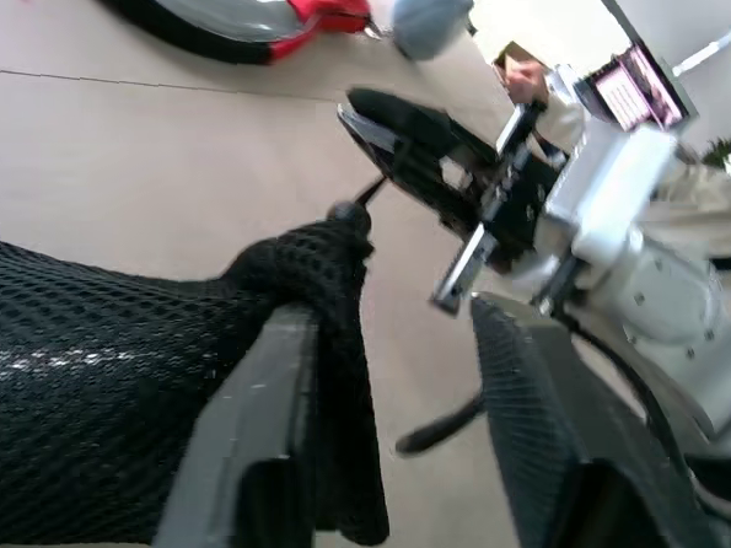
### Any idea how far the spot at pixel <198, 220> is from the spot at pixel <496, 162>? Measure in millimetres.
140 mm

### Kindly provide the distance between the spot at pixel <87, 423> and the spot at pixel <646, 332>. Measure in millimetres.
236 mm

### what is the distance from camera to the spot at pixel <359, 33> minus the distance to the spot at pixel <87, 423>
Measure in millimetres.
354 mm

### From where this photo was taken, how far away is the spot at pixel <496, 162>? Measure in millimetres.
222 mm

